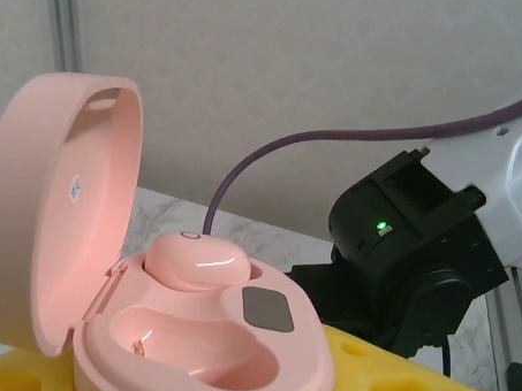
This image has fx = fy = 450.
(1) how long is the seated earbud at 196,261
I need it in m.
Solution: My estimate is 0.021m.
